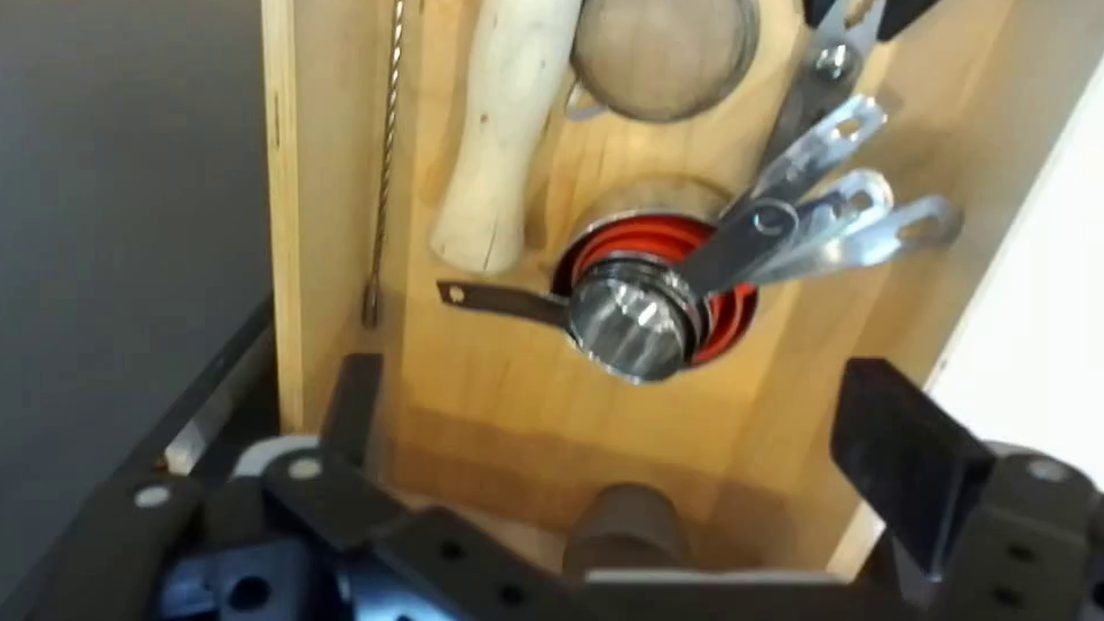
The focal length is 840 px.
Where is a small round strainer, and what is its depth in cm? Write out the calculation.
Position in the image: (664, 31)
Endpoints: (580, 13), (759, 21)
Size in pixels = sqrt((759 - 580)**2 + (21 - 13)**2) = 179 px
Physical size ~ 7.0 cm
Depth = focal length * physical size / size in pixels = 840 * 7.0 / 179 = 32.8 cm
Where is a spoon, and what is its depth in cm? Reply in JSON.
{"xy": [394, 70], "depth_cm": 39.0}
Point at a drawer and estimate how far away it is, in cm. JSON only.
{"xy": [280, 164], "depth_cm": 33.0}
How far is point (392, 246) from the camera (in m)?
0.445
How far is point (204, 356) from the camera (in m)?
0.410
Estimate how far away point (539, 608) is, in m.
0.082
